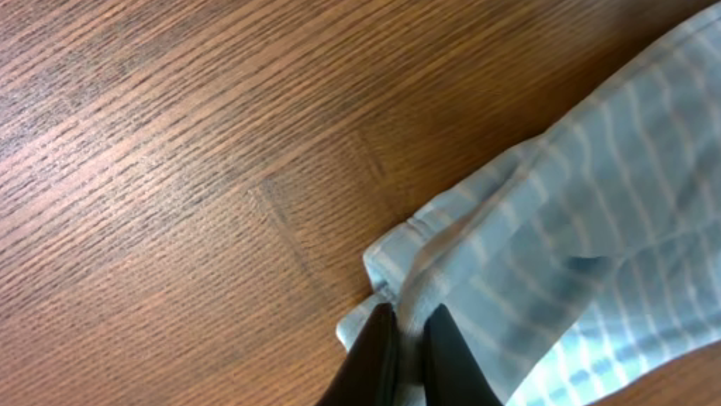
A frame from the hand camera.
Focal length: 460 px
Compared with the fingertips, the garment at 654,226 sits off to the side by 9 centimetres to the right.
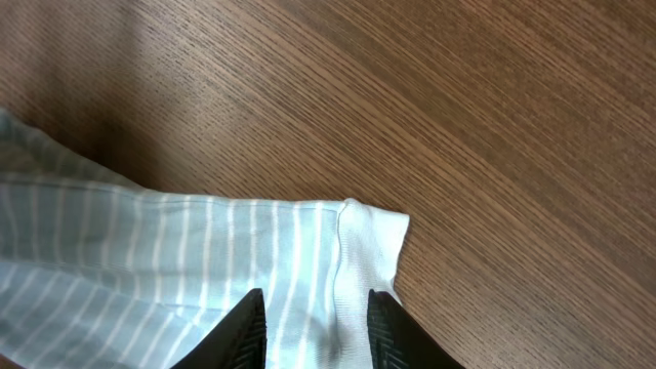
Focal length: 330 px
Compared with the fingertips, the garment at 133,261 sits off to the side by 9 centimetres to the left.
